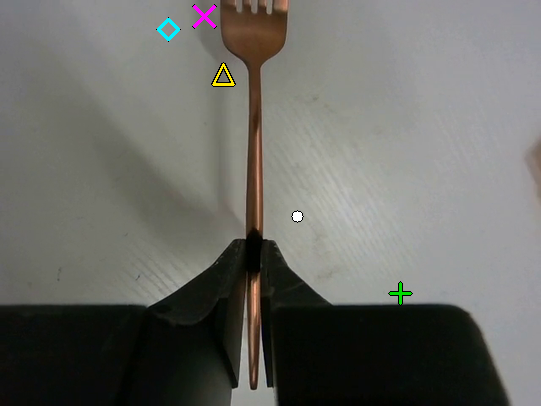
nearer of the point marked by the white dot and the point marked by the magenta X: The point marked by the magenta X.
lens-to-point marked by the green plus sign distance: 20 cm.
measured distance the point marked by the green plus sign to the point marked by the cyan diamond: 19 cm.
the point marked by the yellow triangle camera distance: 15 cm.
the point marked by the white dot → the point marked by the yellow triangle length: 8 cm.
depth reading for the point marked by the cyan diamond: 14 cm.
